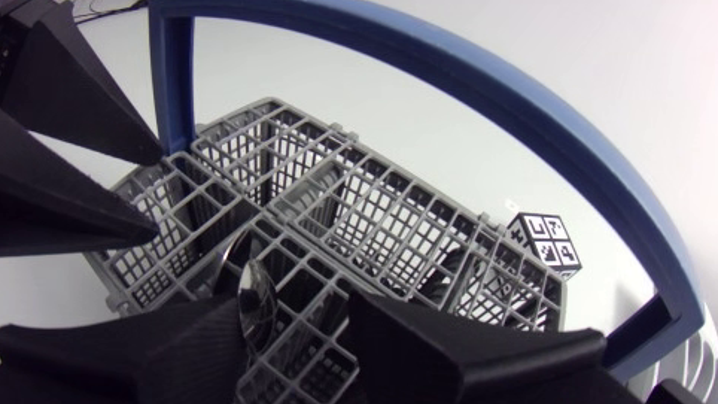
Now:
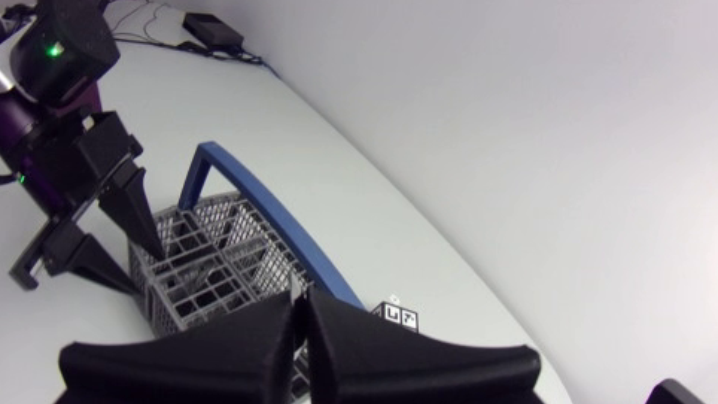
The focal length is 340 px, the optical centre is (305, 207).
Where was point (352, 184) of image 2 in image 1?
[397, 77]
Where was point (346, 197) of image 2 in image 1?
[398, 94]
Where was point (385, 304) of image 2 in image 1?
[522, 216]
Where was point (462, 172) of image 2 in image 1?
[521, 31]
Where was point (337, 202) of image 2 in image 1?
[390, 102]
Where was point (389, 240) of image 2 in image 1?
[471, 133]
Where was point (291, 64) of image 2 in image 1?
out of view
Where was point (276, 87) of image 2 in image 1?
hidden
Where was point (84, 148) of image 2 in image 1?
moved
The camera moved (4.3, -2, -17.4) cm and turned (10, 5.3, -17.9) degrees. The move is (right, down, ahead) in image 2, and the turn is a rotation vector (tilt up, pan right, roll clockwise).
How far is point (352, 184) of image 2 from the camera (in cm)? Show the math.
Same point in image 1: (397, 77)
Lens distortion: too large to triangulate
Estimated depth ≈ 71.8 cm
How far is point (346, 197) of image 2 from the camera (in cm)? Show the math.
Same point in image 1: (398, 94)
Lens distortion: too large to triangulate
Estimated depth ≈ 67.7 cm
